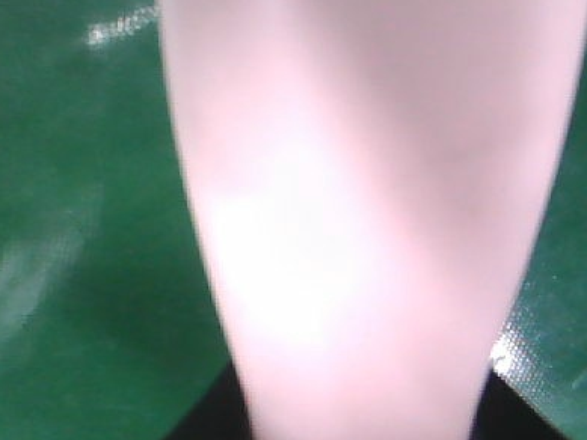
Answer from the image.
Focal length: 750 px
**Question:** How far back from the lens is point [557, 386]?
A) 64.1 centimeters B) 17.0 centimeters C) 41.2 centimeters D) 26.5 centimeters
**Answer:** B

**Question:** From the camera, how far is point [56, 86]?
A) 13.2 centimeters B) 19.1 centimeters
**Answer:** A

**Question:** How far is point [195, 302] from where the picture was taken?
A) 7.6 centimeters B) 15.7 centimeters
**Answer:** B

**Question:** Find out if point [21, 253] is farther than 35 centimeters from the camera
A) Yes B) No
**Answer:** B

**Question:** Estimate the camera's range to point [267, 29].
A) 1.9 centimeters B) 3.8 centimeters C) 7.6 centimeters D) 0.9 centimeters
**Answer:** C

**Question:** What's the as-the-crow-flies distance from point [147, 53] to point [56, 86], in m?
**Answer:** 0.017 meters

